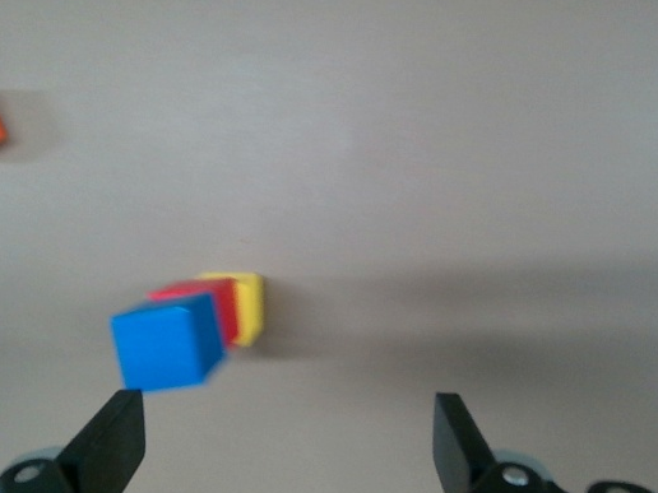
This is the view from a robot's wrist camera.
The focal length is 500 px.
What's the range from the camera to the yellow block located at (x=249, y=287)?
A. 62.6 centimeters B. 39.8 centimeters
B
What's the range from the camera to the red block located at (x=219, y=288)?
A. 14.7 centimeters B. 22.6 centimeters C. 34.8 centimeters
C
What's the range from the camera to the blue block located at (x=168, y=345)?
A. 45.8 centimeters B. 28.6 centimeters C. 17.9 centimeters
B
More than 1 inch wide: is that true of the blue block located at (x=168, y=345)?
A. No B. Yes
B
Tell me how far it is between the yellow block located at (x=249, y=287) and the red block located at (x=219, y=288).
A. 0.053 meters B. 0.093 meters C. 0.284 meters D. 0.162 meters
A
